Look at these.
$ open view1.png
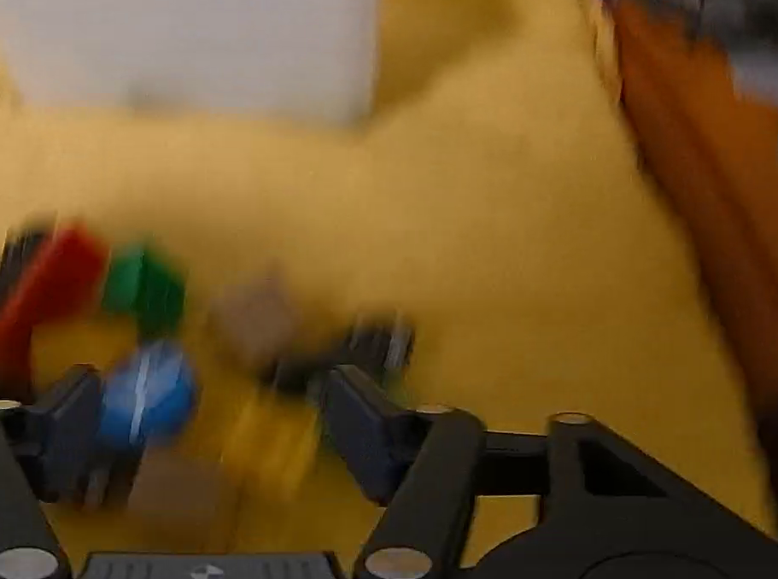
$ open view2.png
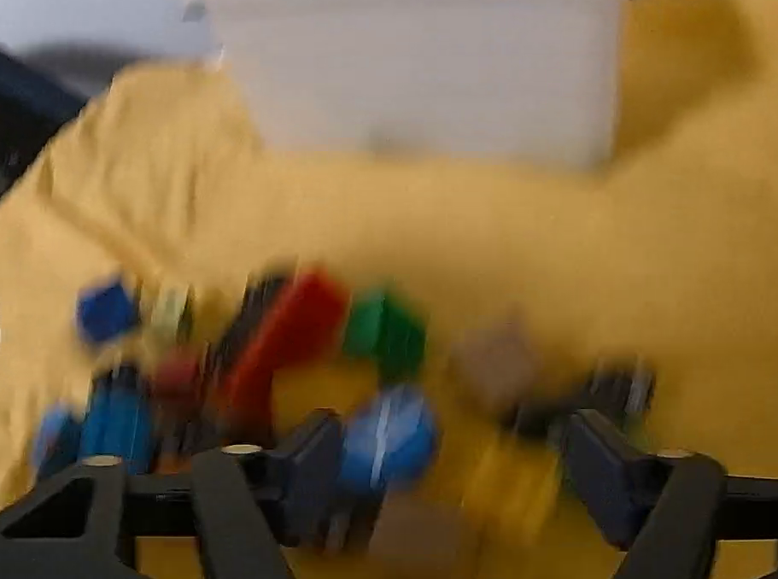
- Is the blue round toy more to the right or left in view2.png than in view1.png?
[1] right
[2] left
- 1
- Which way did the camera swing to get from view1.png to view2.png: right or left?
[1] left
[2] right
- 1
